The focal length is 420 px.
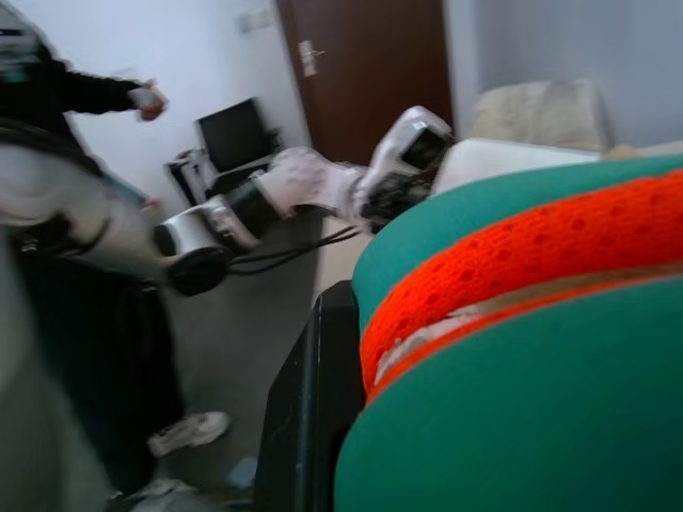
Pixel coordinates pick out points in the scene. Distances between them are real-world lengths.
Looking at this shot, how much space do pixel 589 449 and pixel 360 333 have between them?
36 mm

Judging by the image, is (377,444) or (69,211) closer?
(377,444)

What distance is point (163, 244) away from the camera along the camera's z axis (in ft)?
1.24

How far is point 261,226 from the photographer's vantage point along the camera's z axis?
1.389 feet

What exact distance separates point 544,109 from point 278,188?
0.81 metres

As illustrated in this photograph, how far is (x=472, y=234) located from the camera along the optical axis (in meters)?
0.07

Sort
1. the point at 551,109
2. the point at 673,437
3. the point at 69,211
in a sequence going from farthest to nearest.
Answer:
the point at 551,109
the point at 69,211
the point at 673,437

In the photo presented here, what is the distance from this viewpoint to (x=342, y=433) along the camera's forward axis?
2.49 inches

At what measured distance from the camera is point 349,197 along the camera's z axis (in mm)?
413

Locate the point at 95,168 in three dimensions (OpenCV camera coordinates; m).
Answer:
(-0.188, -0.069, 0.327)

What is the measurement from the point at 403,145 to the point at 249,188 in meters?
0.16

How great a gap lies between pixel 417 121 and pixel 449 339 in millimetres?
333

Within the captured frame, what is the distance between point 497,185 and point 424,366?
0.115 ft

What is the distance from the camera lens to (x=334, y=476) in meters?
0.06

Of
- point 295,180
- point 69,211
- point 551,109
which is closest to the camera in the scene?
point 69,211

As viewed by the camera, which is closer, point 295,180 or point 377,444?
point 377,444

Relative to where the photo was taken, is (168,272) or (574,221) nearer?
(574,221)

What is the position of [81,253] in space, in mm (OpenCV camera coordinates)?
(-199, -2, 327)

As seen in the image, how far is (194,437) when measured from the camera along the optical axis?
4.066ft

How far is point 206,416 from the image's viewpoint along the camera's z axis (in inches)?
50.40

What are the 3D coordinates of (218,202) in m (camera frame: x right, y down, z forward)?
(-0.117, -0.053, 0.420)

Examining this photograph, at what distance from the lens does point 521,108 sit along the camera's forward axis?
97.5cm

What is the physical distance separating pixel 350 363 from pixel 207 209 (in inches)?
14.68
